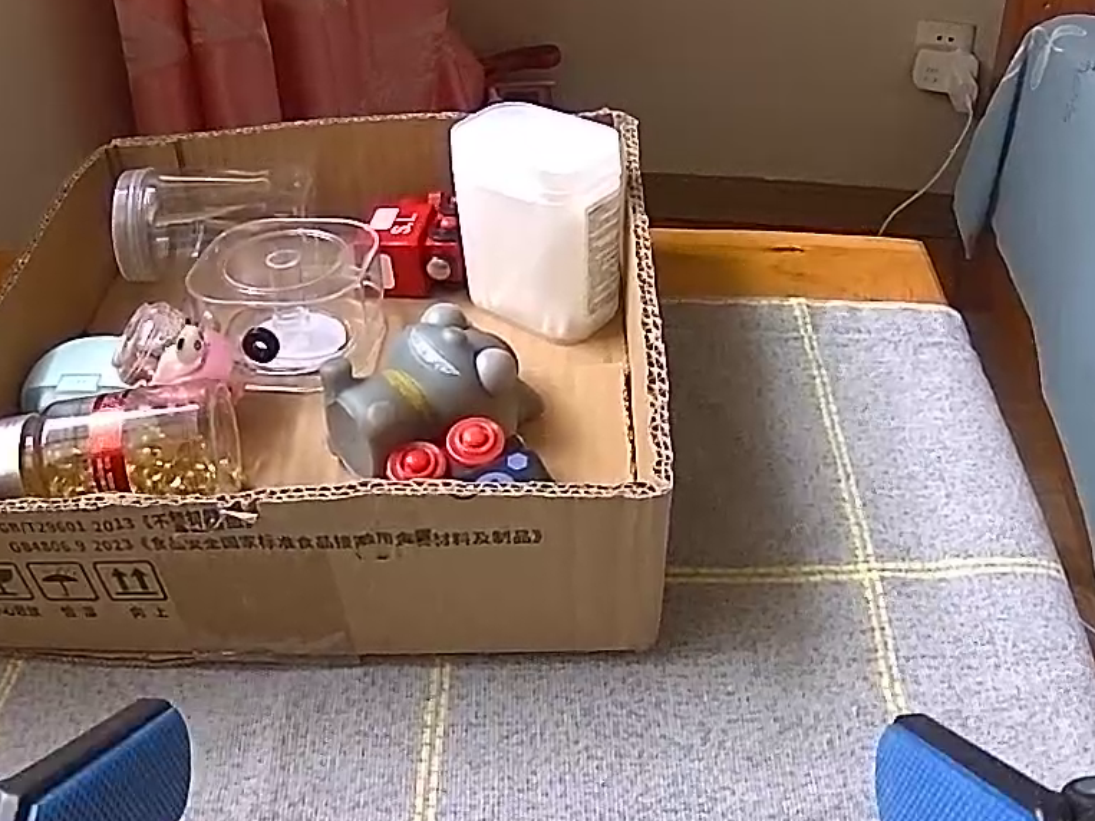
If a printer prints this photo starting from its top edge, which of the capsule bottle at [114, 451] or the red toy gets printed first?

the red toy

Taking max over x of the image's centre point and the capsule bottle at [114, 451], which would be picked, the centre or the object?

the centre

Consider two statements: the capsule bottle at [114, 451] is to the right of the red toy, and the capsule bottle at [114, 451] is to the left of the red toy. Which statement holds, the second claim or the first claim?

the second claim

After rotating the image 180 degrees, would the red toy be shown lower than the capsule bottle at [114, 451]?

yes

